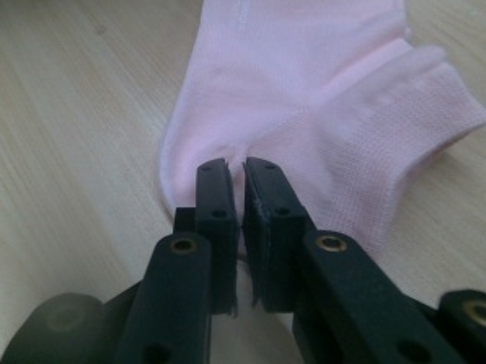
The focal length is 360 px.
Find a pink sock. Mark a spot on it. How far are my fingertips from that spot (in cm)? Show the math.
Where the fingertips would meet: at (233, 188), depth ≈ 11.2 cm
Pink sock: at (312, 95), depth ≈ 12.7 cm
Forward = object depth - fingertip depth = 12.7 - 11.2 = 1.5 cm
Right of the fingertips ≈ 3.0 cm
Down from the fingertips ≈ -3.3 cm
Total distance = √(forward² + right² + down²) = √(1.5² + 3.0² + (-3.3)²) = 4.7 cm
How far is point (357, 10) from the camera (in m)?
0.15
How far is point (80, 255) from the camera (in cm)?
11.5
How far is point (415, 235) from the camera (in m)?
0.11
